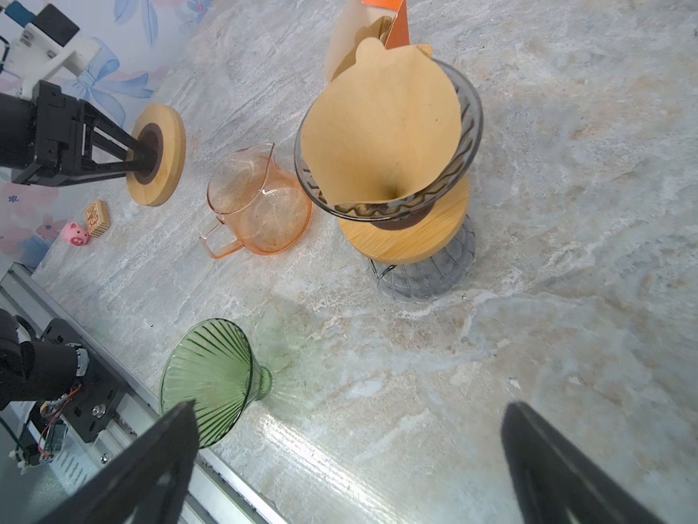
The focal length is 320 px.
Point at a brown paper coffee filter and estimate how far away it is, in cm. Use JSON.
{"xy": [383, 126], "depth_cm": 22.4}
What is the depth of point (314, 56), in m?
0.516
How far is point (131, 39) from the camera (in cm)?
65.7
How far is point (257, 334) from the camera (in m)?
0.364
